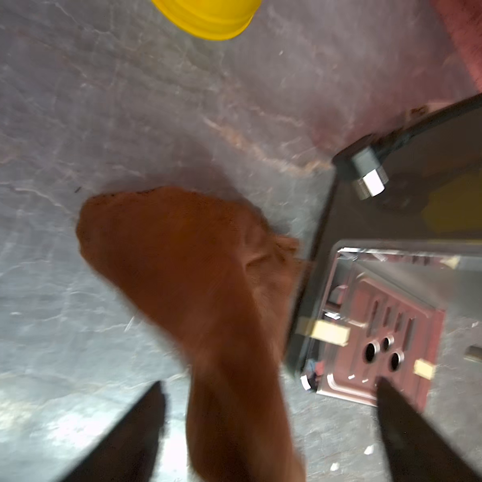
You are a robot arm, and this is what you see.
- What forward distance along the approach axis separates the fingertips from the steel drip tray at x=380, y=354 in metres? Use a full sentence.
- Only counting the approach direction, the steel drip tray at x=380, y=354 is forward of the fingertip plane by 0.107 meters.
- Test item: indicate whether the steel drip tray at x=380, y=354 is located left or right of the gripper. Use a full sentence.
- To grasp the steel drip tray at x=380, y=354, the jaws have to slide right.
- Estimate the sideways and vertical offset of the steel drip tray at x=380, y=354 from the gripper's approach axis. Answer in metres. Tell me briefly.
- It's 0.097 meters to the right and 0.104 meters down.
